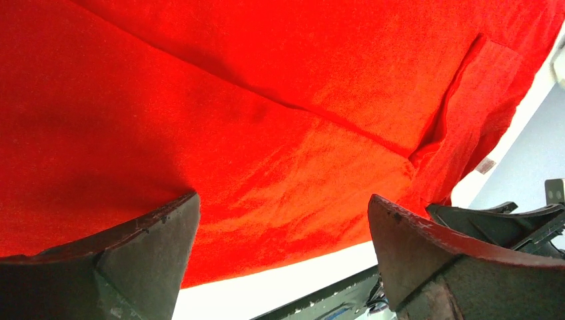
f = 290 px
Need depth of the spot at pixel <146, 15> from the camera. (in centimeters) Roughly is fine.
10 cm
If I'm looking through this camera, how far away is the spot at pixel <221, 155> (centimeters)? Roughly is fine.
14 cm
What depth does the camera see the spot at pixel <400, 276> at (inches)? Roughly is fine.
4 in
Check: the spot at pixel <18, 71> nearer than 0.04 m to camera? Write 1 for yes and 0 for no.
0
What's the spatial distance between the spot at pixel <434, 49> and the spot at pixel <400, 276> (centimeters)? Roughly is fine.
18 cm
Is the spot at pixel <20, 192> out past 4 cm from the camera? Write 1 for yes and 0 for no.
1
